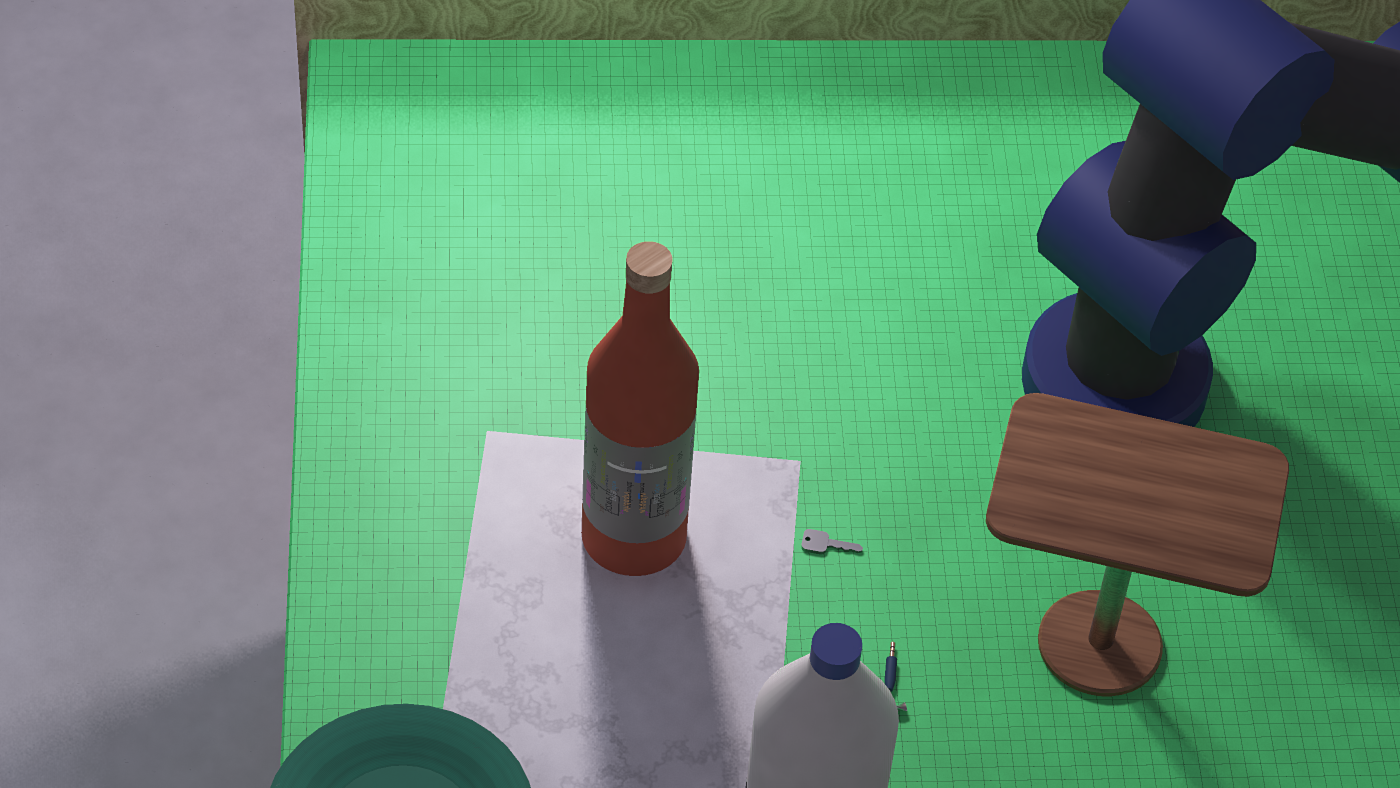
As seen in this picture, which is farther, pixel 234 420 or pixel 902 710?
pixel 234 420

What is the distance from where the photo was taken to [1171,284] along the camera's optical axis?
2.268m

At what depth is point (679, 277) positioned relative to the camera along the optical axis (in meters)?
2.507

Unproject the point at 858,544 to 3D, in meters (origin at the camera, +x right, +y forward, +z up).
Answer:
(0.114, 2.354, -0.108)

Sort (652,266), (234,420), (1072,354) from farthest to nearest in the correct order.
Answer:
(234,420), (1072,354), (652,266)

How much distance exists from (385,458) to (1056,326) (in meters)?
0.509

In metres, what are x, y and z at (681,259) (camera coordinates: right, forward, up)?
(-0.014, 2.518, 0.103)

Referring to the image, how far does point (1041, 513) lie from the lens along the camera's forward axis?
215.2 cm

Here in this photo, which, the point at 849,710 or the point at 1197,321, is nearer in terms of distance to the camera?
the point at 849,710

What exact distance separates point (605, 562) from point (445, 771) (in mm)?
205

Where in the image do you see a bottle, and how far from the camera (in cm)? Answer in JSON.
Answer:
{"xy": [639, 427], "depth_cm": 219.6}

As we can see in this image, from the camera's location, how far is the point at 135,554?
3.345 m

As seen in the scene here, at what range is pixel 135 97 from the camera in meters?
3.741

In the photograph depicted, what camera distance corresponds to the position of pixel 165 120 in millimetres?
3721

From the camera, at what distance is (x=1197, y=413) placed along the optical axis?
2420 millimetres

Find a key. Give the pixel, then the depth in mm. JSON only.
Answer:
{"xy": [824, 542], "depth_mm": 2353}

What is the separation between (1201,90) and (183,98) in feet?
5.994

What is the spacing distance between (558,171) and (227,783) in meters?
0.896

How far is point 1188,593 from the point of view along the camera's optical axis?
2345mm
